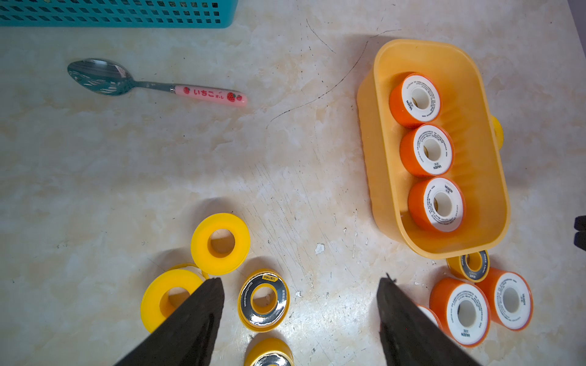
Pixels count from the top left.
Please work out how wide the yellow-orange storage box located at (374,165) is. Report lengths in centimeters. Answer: 17cm
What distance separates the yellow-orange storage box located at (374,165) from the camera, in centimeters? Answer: 25cm
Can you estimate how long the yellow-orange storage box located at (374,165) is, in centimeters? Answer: 24cm
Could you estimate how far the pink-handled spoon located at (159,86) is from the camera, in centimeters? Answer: 23cm
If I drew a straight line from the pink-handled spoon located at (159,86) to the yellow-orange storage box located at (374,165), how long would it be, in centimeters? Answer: 27cm
